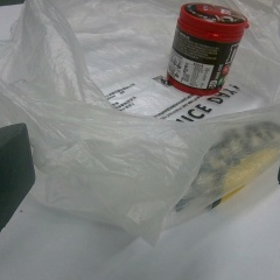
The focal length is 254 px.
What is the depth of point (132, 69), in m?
0.287
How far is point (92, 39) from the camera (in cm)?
32.6
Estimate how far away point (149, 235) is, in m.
0.137
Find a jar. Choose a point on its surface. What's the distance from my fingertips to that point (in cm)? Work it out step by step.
Where the fingertips would meet: pixel (162, 144), depth ≈ 11.2 cm
Jar: pixel (207, 49), depth ≈ 23.3 cm
Forward = object depth − fingertip depth = 23.3 − 11.2 = 12.1 cm
Right of the fingertips ≈ 5.2 cm
Down from the fingertips ≈ -8.6 cm
Straight-line distance = √(forward² + right² + down²) = √(12.1² + 5.2² + (-8.6)²) = 15.7 cm
